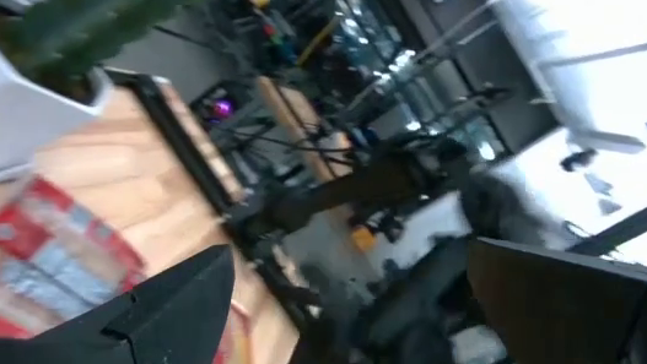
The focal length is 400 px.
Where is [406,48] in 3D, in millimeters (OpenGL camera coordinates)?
(940, 1511, -4541)

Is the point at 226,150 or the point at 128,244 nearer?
the point at 128,244

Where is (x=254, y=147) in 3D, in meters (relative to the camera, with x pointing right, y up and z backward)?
(-0.538, 0.266, -3.096)

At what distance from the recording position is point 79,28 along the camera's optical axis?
12.92 inches

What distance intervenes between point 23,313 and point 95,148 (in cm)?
28.7

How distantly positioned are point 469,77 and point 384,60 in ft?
3.644

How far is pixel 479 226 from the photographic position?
359mm

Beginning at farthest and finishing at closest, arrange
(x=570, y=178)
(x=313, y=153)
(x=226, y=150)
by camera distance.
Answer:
(x=570, y=178) → (x=226, y=150) → (x=313, y=153)

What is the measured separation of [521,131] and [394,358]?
208.57 inches

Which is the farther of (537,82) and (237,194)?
(537,82)

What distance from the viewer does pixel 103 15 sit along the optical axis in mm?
327

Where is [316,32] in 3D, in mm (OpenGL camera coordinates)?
(-83, 1614, -4314)

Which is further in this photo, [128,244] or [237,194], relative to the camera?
[237,194]

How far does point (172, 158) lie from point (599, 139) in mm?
4955

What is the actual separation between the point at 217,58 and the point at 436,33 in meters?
2.526

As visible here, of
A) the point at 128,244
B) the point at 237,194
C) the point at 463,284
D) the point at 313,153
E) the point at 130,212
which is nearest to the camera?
the point at 463,284

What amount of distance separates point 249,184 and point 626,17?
10.425 ft

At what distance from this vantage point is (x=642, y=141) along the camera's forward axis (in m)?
3.808

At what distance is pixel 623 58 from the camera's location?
11.325ft

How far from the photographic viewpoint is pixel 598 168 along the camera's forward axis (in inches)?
182.81

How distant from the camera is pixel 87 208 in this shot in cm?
45.5

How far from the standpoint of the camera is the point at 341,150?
2.363 m

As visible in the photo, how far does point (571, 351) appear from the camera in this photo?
0.229 ft
